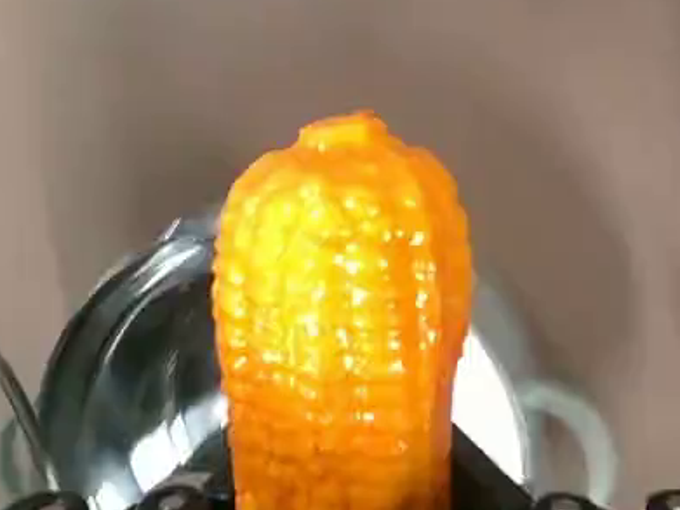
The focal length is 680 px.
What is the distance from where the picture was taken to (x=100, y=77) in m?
0.464

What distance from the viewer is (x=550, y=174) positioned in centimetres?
39.4

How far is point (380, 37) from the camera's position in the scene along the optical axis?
40.9 centimetres

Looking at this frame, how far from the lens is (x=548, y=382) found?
16.30 inches

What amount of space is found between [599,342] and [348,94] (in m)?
0.217

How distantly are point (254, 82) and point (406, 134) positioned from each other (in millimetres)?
105

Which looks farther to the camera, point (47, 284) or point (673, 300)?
point (47, 284)

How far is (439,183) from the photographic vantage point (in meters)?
0.109

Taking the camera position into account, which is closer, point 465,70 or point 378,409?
point 378,409

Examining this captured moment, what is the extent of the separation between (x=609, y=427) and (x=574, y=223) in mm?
127

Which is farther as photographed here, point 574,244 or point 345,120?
point 574,244

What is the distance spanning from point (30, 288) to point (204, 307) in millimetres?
186

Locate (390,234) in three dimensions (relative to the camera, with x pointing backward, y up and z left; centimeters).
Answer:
(-9.9, 0.3, -0.8)

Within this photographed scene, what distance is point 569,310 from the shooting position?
40.4 centimetres

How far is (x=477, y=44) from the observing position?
394 mm

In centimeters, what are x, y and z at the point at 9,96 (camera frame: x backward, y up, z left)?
(-48.5, 11.2, 23.0)

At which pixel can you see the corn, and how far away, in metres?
(340, 352), 0.099 metres

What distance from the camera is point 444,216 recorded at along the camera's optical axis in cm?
10.7
